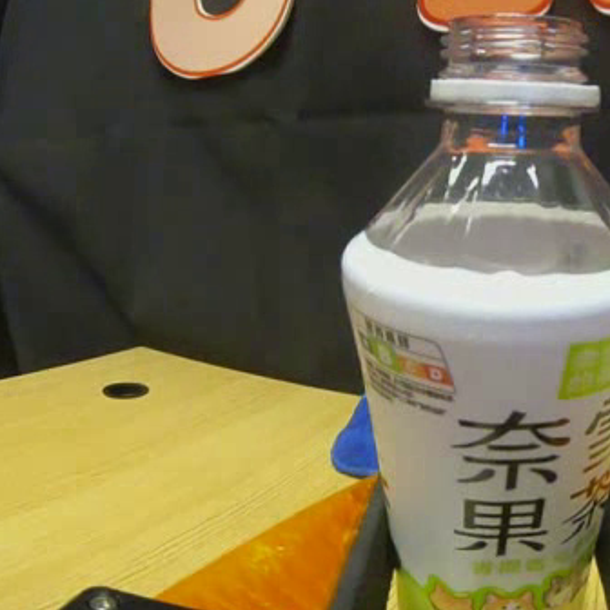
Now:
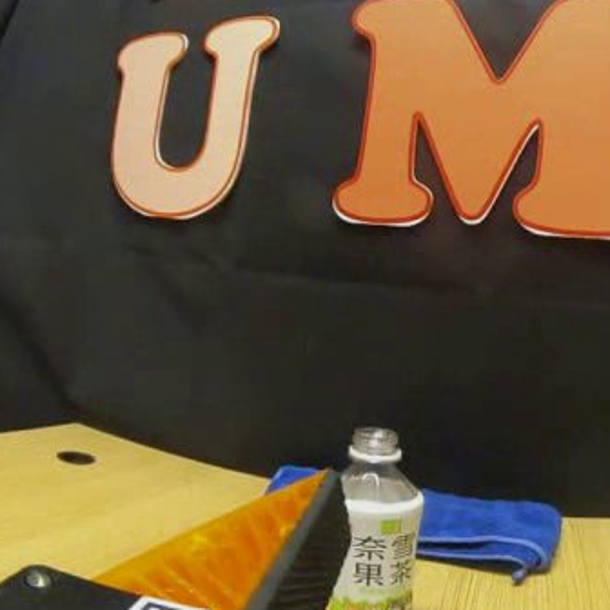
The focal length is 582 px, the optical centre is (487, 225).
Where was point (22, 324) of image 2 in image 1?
[73, 236]
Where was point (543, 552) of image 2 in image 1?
out of view
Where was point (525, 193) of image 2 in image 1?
out of view
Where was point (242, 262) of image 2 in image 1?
[307, 110]
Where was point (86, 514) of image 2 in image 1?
[124, 465]
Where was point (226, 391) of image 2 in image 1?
[299, 281]
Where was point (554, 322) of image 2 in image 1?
out of view
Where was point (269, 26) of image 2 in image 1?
out of view
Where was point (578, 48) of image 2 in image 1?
out of view
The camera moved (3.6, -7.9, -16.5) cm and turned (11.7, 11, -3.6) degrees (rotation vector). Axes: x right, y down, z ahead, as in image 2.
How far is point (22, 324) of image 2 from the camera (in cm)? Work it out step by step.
Match in image 1: (73, 236)
Lens distortion: too large to triangulate
Estimated depth: about 71.1 cm
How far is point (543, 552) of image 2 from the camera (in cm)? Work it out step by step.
Match in image 1: out of view, so can't triangulate
Estimated depth: about 43.8 cm
